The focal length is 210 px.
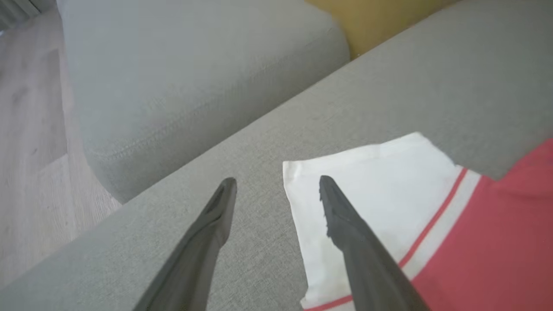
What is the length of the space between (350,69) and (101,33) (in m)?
0.590

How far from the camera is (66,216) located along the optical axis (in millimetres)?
681

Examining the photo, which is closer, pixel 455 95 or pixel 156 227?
pixel 156 227

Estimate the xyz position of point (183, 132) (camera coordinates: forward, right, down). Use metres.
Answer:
(0.340, -0.151, -0.053)

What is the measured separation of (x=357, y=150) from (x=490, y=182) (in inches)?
4.12

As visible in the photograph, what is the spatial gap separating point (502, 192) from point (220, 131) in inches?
13.91

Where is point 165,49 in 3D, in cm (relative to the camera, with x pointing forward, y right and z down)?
(38.8, -20.9, -21.6)

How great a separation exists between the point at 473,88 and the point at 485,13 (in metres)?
0.237

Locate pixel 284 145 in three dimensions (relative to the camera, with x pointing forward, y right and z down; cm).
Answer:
(22.7, 0.8, -2.1)

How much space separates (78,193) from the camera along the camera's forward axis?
0.719 meters

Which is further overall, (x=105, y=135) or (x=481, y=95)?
(x=105, y=135)

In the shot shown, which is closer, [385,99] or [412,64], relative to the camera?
[385,99]

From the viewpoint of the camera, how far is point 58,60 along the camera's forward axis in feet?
4.261

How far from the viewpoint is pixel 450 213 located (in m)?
0.156

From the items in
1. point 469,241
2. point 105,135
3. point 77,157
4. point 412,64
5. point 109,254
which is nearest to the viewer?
point 469,241

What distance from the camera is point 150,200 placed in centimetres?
22.8

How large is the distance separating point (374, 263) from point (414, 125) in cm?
19.3

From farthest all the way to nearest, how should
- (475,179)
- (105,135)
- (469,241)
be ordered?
(105,135), (475,179), (469,241)

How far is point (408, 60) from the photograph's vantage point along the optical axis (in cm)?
27.5

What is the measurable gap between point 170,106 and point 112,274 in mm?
246

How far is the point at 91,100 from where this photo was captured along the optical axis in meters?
0.366

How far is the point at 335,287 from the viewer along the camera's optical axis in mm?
145

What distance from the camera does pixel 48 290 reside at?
7.34 inches
